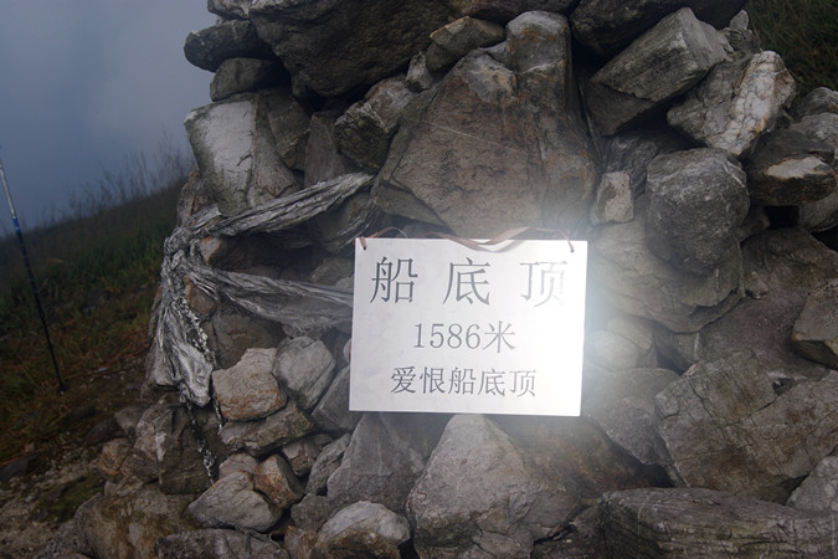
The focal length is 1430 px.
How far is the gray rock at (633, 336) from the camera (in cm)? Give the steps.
Opposite edges: (618, 315), (656, 363)
True size ≈ 11.0 cm
Size in the image = sqrt((656 - 618)^2 + (363 - 315)^2) = 61 px
Distance from the camera = focal length * true size / size in the image = 1430 * 11.0 / 61 = 257.9 cm
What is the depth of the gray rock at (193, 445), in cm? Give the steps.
Opposite edges: (184, 405), (184, 494)
True size ≈ 16.4 cm
Size in the image = 494 - 405 = 89 px
Distance from the camera = focal length * true size / size in the image = 1430 * 16.4 / 89 = 263.5 cm
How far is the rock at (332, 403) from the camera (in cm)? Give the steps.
Opposite edges: (349, 368), (313, 422)
True size ≈ 11.3 cm
Size in the image = sqrt((349 - 313)^2 + (422 - 368)^2) = 65 px
Distance from the camera = focal length * true size / size in the image = 1430 * 11.3 / 65 = 248.6 cm
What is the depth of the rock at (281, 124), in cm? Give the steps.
Opposite edges: (272, 88), (302, 170)
True size ≈ 16.2 cm
Size in the image = sqrt((302 - 272)^2 + (170 - 88)^2) = 87 px
Distance from the camera = focal length * true size / size in the image = 1430 * 16.2 / 87 = 266.3 cm
